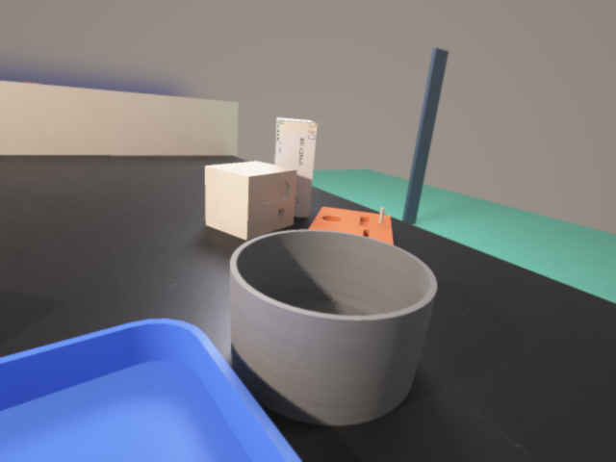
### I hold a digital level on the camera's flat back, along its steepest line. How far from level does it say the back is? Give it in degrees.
71°

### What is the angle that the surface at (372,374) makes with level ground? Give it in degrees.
89°

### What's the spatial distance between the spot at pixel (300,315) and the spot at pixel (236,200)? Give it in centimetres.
25.6 cm

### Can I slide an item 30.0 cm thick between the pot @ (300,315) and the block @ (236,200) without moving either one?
no

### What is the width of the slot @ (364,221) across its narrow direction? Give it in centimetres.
1.1 cm

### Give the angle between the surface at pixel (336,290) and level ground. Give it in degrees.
88°

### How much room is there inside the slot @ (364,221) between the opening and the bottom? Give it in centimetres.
0.6 cm

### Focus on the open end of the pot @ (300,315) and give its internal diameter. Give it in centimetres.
10.9 cm

